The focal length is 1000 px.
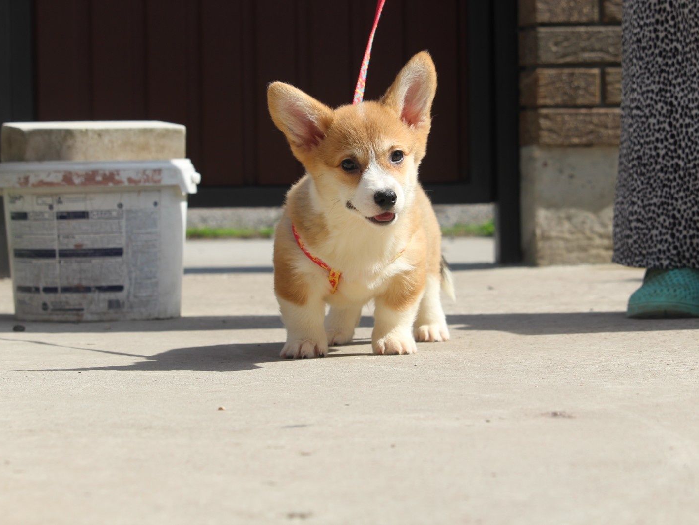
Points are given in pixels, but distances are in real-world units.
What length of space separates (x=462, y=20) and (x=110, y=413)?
16.2ft

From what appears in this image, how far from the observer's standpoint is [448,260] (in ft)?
23.1

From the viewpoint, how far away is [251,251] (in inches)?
333

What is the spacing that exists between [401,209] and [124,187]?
157 centimetres

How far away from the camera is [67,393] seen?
7.90 ft

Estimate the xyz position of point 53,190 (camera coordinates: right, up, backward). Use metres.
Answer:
(-1.19, 0.29, -3.98)

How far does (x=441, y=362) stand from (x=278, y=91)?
93 cm

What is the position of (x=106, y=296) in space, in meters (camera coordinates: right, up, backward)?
(-0.99, -0.14, -4.03)

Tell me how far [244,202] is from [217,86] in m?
0.76

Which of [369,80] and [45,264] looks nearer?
[45,264]

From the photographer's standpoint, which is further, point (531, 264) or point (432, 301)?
point (531, 264)

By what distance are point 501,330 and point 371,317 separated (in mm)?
884

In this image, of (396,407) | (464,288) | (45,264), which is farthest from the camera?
(464,288)

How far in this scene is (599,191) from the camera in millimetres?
6285

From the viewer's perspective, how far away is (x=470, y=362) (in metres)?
2.84

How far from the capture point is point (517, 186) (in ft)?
21.2

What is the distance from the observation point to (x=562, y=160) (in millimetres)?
6241

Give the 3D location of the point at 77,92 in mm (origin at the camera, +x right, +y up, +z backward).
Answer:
(-1725, 1075, -6308)

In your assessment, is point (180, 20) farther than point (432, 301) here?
Yes

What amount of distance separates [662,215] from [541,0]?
2.76 metres

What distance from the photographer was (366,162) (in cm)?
285

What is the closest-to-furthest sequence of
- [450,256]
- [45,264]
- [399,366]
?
[399,366] → [45,264] → [450,256]

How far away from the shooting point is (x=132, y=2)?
6.31 meters
